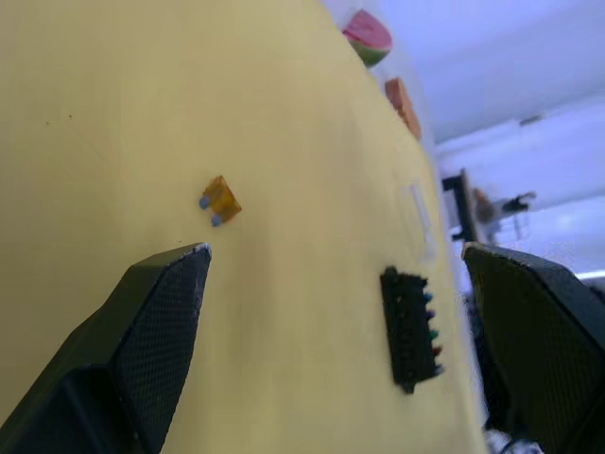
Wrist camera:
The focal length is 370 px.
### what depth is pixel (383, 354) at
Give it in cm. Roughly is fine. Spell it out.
Twenty-nine centimetres

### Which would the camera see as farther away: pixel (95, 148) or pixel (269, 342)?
Pixel (269, 342)

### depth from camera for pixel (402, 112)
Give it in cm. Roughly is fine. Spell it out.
Sixty centimetres

